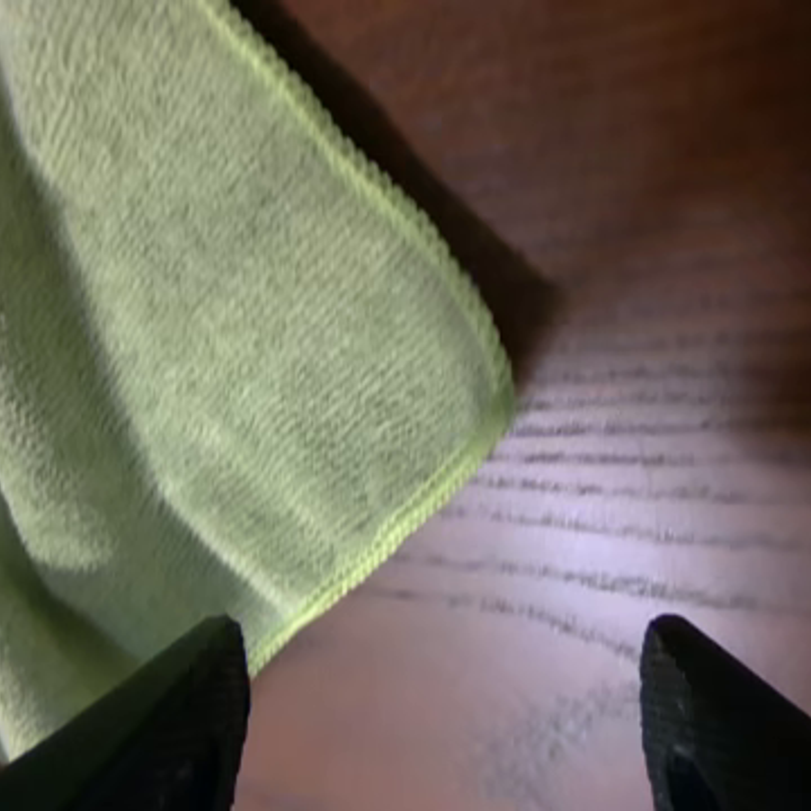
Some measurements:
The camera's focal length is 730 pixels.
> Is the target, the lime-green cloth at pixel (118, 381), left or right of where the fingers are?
Left.
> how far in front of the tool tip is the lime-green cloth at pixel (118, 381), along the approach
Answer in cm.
7.4 centimeters.
